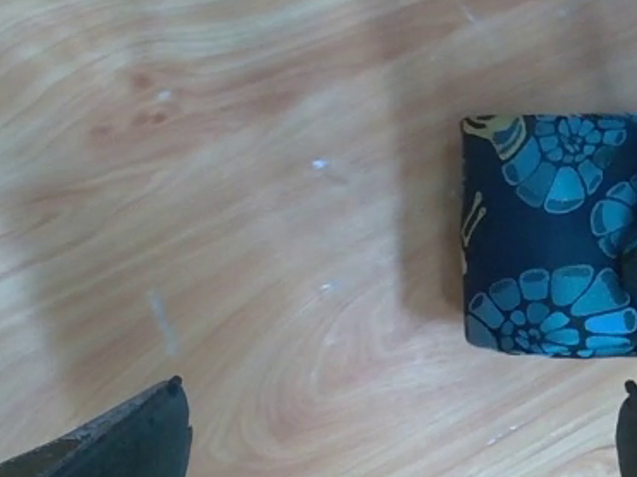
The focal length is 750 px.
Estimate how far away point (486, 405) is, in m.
0.28
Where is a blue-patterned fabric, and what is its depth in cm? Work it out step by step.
Location: (570, 175)
Opposite edges: (588, 115), (588, 356)
Span in the image = 356 - 115 = 241 px
Real span ≈ 6.9 cm
Distance from the camera = focal length * real span / span in the image = 750 * 6.9 / 241 = 21.5 cm
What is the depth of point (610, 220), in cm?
21.2
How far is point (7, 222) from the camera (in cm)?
21.1
